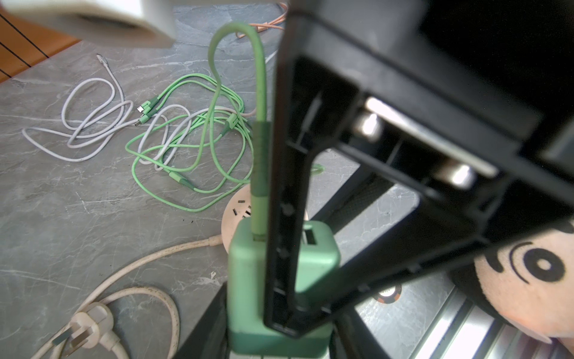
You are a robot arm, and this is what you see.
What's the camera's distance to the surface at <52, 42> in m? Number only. 0.40
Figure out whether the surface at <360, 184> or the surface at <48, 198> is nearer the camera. surface at <360, 184>
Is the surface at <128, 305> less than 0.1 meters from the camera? No.
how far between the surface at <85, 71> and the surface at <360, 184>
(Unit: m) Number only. 0.52
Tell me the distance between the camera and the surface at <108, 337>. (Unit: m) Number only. 0.21
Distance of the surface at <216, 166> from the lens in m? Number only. 0.29
